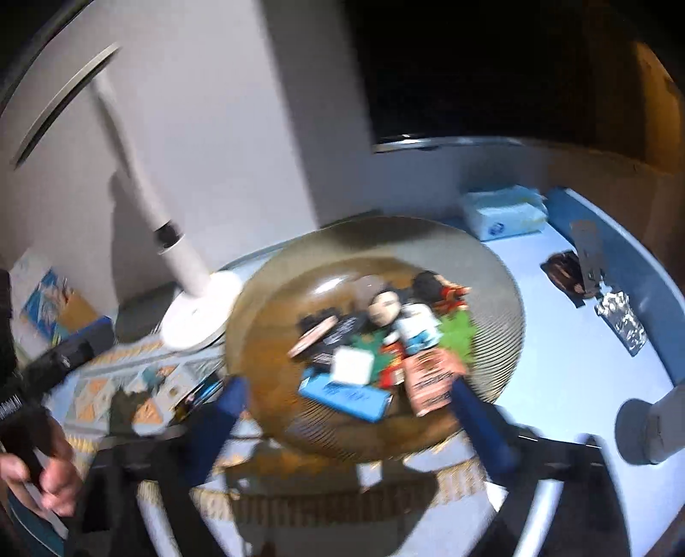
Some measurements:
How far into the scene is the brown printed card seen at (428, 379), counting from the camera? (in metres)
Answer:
0.192 metres
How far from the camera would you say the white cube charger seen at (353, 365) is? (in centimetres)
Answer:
20.8 centimetres
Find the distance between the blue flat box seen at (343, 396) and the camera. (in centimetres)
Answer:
21.1 centimetres
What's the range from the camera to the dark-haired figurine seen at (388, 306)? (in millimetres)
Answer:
241 millimetres
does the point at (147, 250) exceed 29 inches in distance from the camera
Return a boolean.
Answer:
false
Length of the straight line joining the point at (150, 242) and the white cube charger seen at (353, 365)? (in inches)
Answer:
16.9 inches
